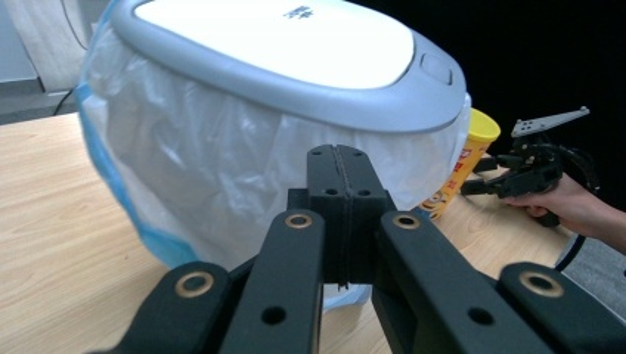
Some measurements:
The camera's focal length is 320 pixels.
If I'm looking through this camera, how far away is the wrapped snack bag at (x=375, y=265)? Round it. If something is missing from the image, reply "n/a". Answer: n/a
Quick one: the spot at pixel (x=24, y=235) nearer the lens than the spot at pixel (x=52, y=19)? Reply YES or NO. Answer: YES
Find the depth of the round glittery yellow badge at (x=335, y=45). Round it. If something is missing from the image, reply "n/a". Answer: n/a
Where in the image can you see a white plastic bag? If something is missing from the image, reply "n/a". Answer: (x=223, y=164)
